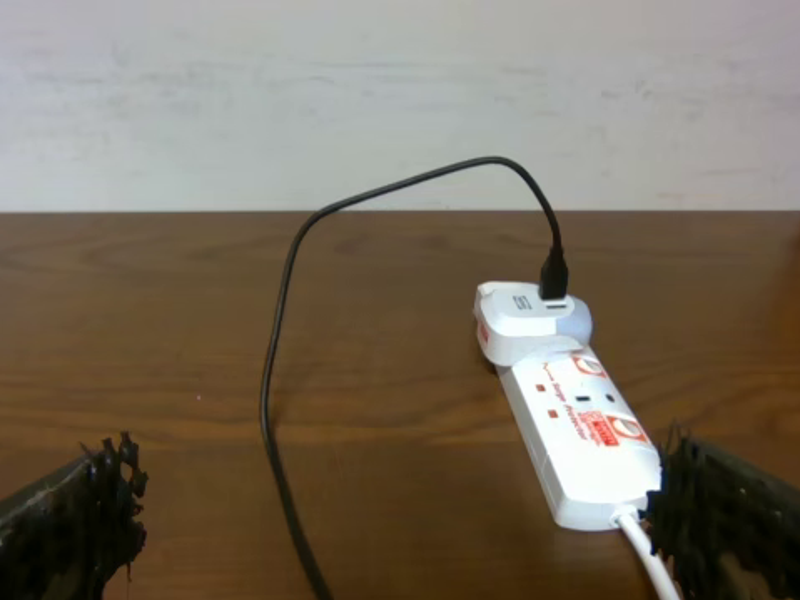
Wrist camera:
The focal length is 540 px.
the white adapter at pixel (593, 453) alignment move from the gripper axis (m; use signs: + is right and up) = 0.11, -0.12
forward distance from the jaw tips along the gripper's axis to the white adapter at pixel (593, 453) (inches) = 6
